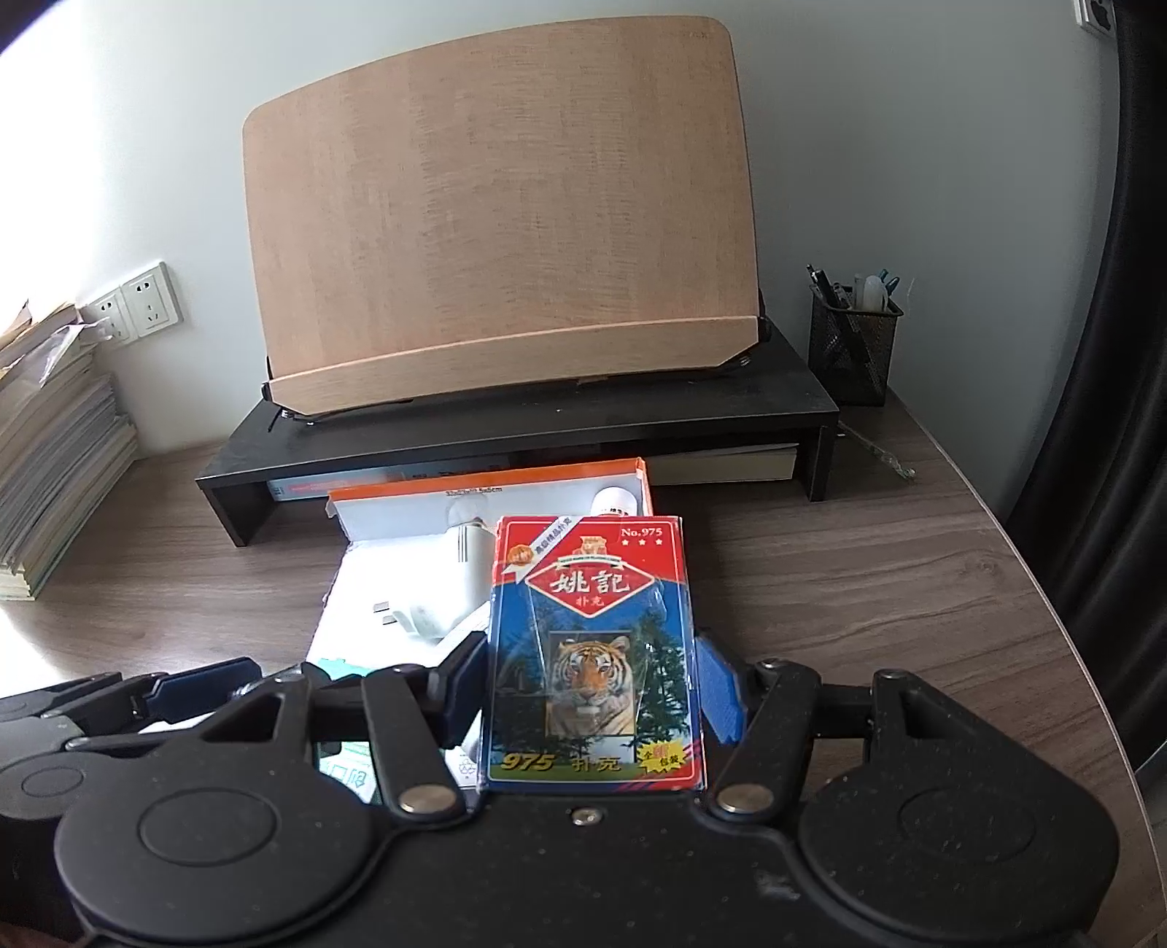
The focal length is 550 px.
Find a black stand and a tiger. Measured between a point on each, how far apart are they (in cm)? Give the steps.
Black stand: pixel (764, 399), depth: about 34.5 cm
Tiger: pixel (589, 696), depth: about 12.3 cm
Offset in the image plane: about 16.6 cm
Depth offset = 34.5 - 12.3 = 22.2 cm
Straight-line distance = sqrt(offset in the image plane^2 + depth offset^2) = sqrt(16.6^2 + 22.2^2) = 27.7 cm
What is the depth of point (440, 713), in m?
0.092
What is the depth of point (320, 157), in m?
0.313
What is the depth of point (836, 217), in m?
0.429
